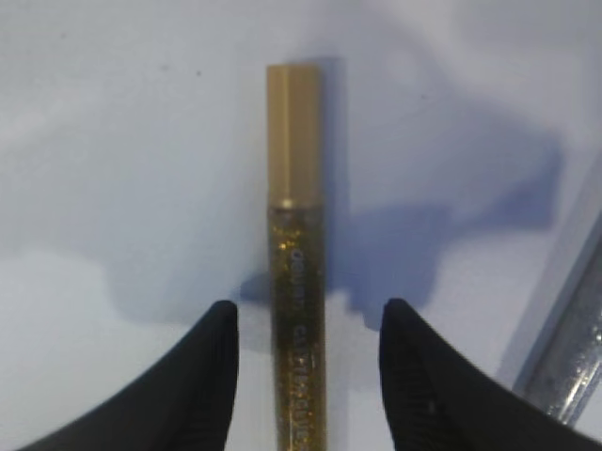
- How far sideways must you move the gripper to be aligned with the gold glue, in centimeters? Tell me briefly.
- Roughly 0.4 cm left.
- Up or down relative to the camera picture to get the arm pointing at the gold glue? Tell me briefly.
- The gripper should go up.
